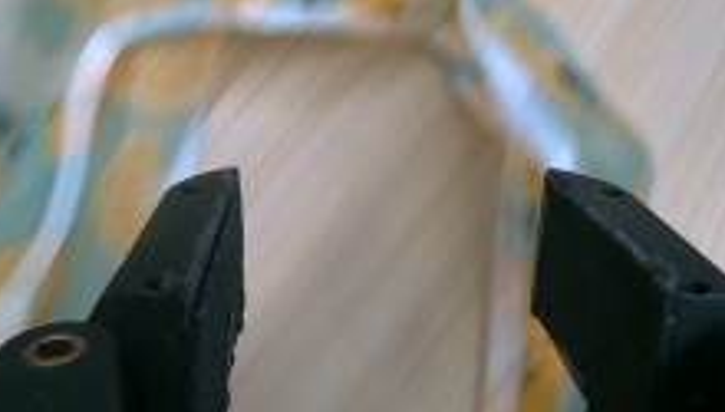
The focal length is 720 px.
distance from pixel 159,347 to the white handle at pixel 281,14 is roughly 5.3 in
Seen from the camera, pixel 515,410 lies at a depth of 6.3 in.
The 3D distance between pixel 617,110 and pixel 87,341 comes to 6.7 in.
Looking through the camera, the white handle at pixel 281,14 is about 7.5 in away.
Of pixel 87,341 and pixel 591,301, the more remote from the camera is pixel 591,301.
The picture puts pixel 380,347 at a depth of 6.6 in.
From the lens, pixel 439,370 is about 6.6 in away.
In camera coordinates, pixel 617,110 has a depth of 8.0 in.
